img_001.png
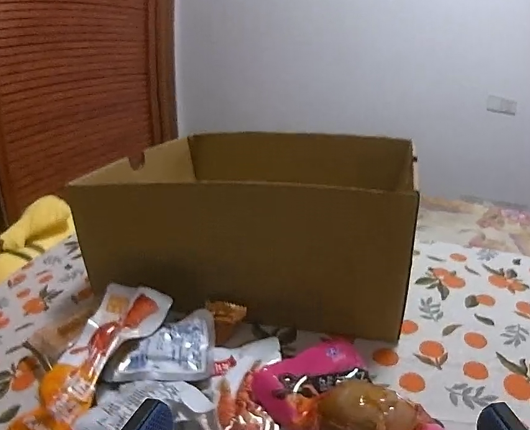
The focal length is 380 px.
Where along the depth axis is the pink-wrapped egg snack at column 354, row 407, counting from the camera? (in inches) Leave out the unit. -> 7.0
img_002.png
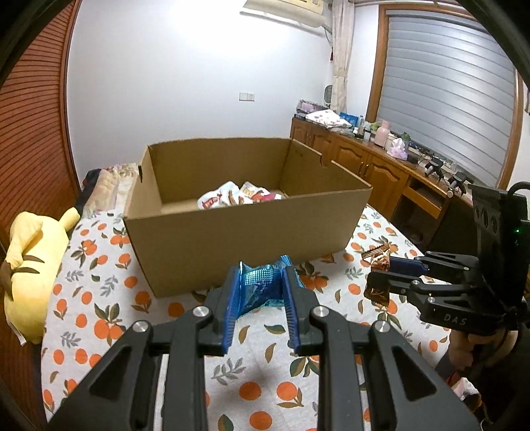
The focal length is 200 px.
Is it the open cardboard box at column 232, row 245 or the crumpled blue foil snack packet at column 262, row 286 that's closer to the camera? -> crumpled blue foil snack packet
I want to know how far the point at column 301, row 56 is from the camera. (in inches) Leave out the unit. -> 68.4
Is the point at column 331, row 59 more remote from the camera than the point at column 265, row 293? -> yes
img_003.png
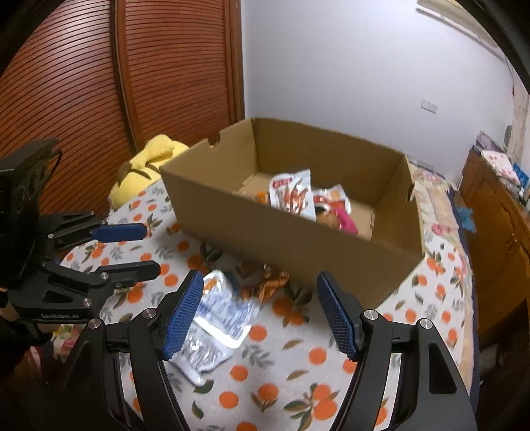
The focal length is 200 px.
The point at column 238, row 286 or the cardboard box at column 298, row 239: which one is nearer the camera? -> cardboard box at column 298, row 239
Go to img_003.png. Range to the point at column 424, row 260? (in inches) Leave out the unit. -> 10.3
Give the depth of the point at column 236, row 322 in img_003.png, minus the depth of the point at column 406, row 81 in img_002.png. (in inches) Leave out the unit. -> -37.9
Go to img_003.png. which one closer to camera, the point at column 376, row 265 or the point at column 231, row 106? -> point at column 376, row 265
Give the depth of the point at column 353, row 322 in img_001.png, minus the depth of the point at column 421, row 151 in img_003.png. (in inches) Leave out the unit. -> -47.4
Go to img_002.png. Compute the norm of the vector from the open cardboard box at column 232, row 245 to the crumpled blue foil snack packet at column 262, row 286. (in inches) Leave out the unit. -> 3.8
